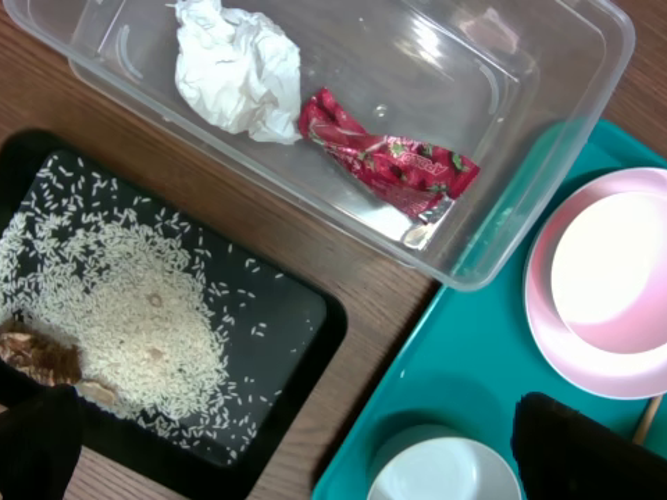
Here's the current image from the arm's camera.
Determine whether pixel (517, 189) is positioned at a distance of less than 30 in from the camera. Yep.
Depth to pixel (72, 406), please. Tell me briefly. About 3.5 in from the camera.
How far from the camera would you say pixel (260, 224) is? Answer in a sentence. The camera is 13.8 in from pixel (260, 224).
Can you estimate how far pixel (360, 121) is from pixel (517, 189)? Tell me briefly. About 5.1 in apart.
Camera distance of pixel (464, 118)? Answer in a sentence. The depth is 14.4 in.
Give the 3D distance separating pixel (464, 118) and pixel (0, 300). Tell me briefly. Roughly 15.3 in in a straight line.
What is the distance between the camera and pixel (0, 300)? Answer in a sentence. I'd estimate 12.8 in.
